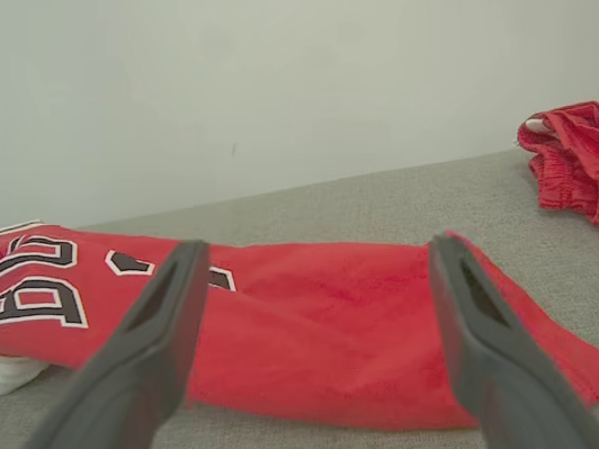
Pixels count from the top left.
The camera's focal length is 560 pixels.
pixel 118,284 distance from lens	11.3in
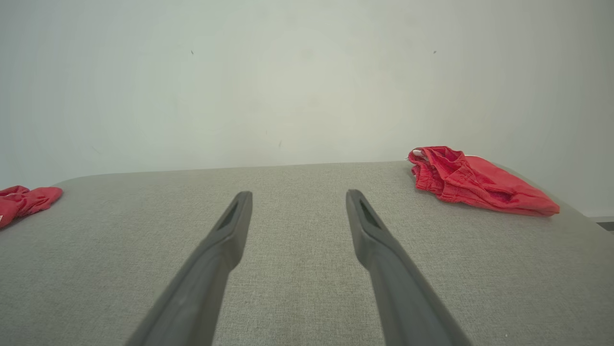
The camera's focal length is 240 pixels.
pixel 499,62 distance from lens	20.6in
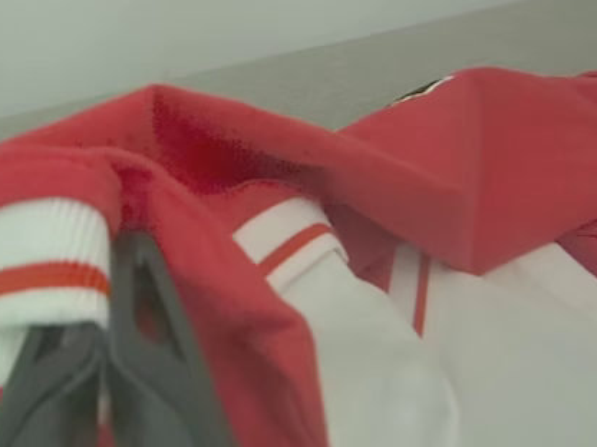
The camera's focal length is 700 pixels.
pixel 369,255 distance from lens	10.0in
